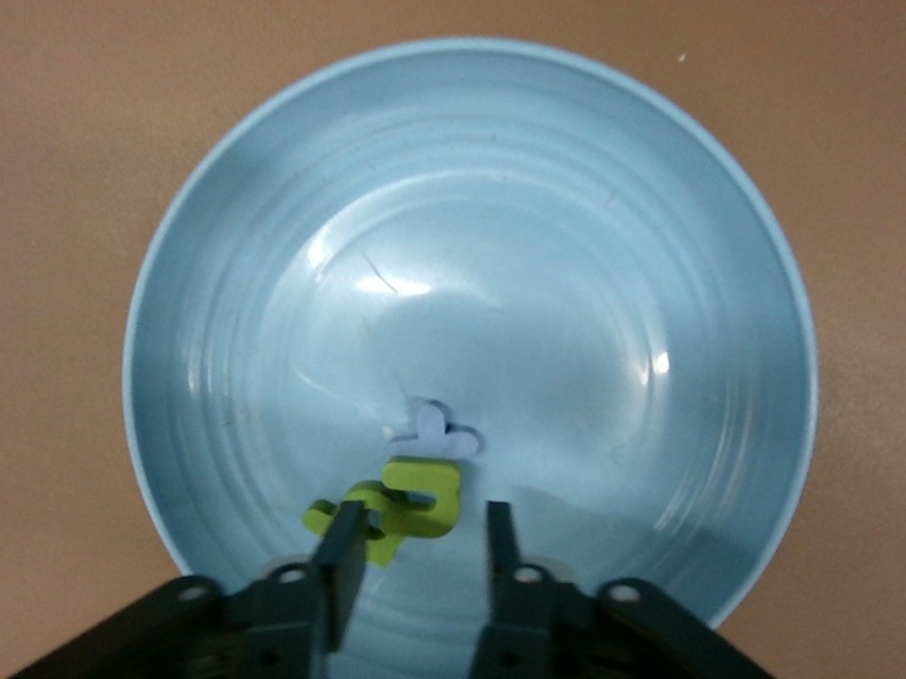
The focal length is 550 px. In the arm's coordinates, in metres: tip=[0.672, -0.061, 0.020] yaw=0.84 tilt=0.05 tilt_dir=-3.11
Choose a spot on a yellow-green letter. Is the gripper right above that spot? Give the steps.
Yellow-green letter: pixel (408, 509)
Where the gripper would land: (426, 538)
Error right in the image ≈ -0.006 m
Error up in the image ≈ 0.010 m
Image right, in the arm's axes = (cos(yaw), sin(yaw)) = (cos(0.84), sin(0.84)) = (0.667, 0.745)
Image up, in the arm's axes = (-sin(yaw), cos(yaw)) = (-0.745, 0.667)
Move = error right · image right + error up · image up = -0.006 · (0.667, 0.745) + 0.010 · (-0.745, 0.667) = (-0.011, 0.002) m
Target = tip + move = (0.672, -0.061) + (-0.011, 0.002) = (0.661, -0.059) m
Length of the move = √((-0.011)² + 0.002²) = 0.011 m
Lined up (within 0.02 m)? 0.011 < 0.02, so yes
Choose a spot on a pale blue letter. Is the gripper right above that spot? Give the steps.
Pale blue letter: pixel (436, 429)
Where the gripper would land: (426, 538)
Error right in the image ≈ 0.004 m
Error up in the image ≈ 0.034 m
Image right, in the arm's axes = (cos(yaw), sin(yaw)) = (cos(0.84), sin(0.84)) = (0.667, 0.745)
Image up, in the arm's axes = (-sin(yaw), cos(yaw)) = (-0.745, 0.667)
Move = error right · image right + error up · image up = 0.004 · (0.667, 0.745) + 0.034 · (-0.745, 0.667) = (-0.023, 0.026) m
Target = tip + move = (0.672, -0.061) + (-0.023, 0.026) = (0.649, -0.035) m
Length of the move = √((-0.023)² + 0.026²) = 0.035 m
Lined up (within 0.02 m)? 0.035 ≥ 0.02, so no
